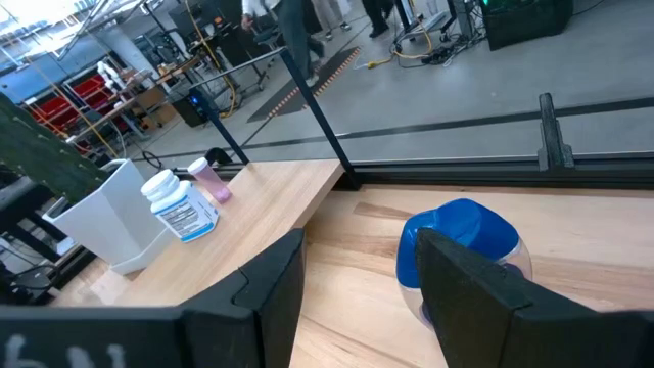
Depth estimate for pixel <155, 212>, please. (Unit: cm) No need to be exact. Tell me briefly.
About 38 cm.
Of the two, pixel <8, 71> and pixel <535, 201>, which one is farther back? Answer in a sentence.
It would be pixel <8, 71>.
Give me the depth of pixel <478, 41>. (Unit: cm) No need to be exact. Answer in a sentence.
It's roughly 250 cm from the lens.
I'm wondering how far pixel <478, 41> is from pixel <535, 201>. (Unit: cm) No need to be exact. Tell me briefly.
Looks like 267 cm.
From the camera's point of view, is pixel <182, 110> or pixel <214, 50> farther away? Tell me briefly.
Pixel <182, 110>, by depth.
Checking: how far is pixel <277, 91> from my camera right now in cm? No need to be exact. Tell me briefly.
Around 423 cm.
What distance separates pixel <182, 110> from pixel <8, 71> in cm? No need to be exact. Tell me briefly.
Straight line: 182 cm.
